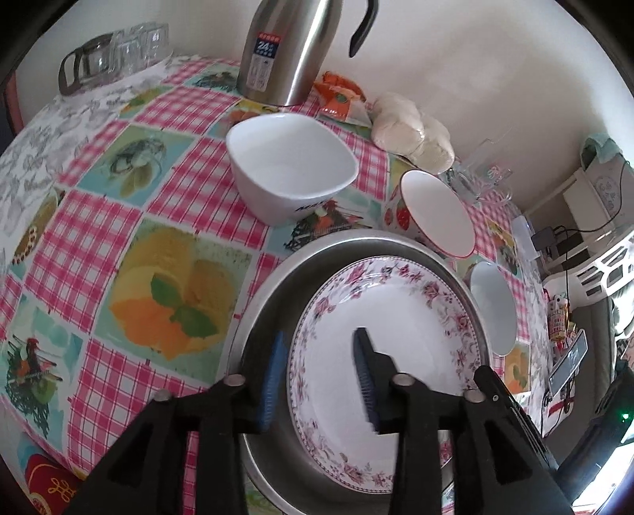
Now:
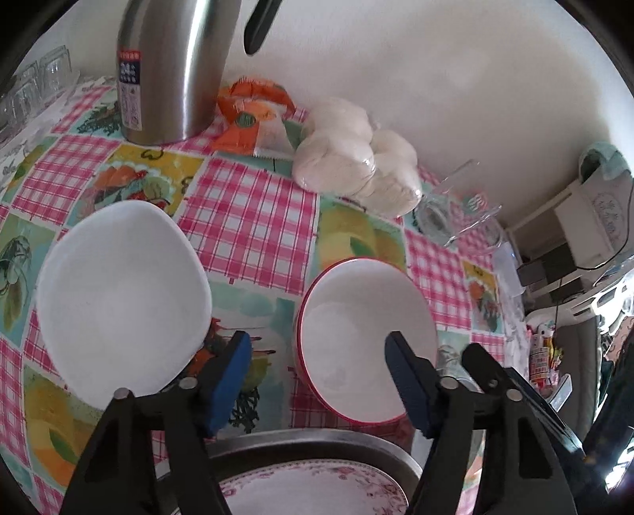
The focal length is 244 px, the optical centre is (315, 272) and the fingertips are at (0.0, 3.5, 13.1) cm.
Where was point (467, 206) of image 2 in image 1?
[486, 175]
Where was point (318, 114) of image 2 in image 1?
[383, 102]
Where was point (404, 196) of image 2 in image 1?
[443, 156]
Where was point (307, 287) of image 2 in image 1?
[388, 197]
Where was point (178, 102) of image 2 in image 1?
[290, 79]
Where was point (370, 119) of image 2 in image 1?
[418, 109]
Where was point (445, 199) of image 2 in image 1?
[469, 172]
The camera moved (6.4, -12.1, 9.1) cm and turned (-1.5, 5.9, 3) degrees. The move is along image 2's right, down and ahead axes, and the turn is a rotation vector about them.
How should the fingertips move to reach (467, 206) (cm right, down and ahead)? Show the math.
Same point in image 1: (486, 175)
Lens distortion: too large to triangulate
Depth: about 25.9 cm
Right of the camera: about 19.3 cm
Down from the camera: about -8.4 cm
From the fingertips = (right, down, depth) - fingertips = (19.3, -8.4, 25.9) - (0.0, 3.5, 13.1) = (19.3, -11.9, 12.8) cm
Is that point where the fingertips would close? no
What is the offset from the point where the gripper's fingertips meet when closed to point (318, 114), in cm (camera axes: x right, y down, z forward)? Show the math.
Same point in image 1: (383, 102)
Lens distortion: too large to triangulate
Depth: about 22.4 cm
Right of the camera: about 0.3 cm
Down from the camera: about -17.1 cm
From the fingertips = (right, down, depth) - fingertips = (0.3, -17.1, 22.4) - (0.0, 3.5, 13.1) = (0.3, -20.6, 9.3) cm
Is that point where the fingertips would close? no
